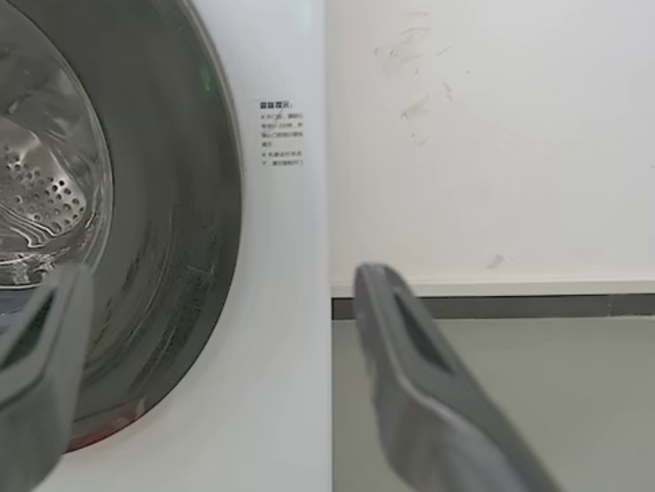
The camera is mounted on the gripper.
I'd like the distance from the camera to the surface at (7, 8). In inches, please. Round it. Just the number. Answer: 17
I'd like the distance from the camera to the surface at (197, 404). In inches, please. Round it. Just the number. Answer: 22
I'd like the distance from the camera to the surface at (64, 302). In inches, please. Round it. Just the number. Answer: 4
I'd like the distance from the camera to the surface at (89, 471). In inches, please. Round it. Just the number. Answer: 23
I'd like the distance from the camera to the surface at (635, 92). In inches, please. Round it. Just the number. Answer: 42
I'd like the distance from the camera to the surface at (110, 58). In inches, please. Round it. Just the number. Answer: 16
